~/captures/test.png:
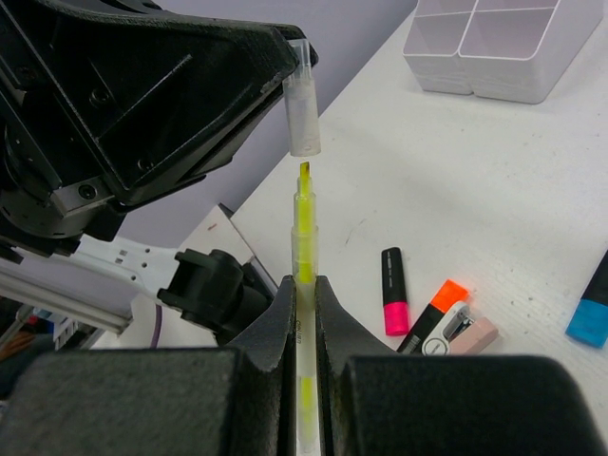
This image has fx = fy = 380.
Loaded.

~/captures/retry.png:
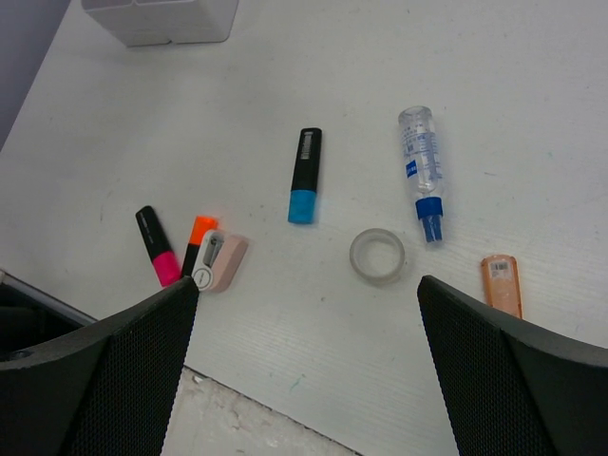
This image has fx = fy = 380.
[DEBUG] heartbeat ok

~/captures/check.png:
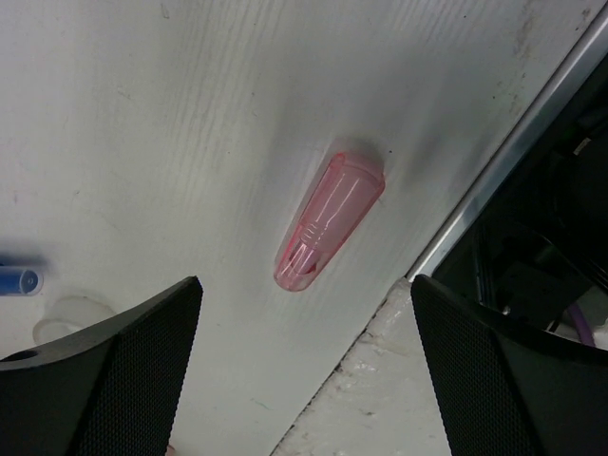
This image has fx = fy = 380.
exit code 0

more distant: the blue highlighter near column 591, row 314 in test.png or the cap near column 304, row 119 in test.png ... The blue highlighter
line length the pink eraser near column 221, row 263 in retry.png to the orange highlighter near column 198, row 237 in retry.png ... 1.9 in
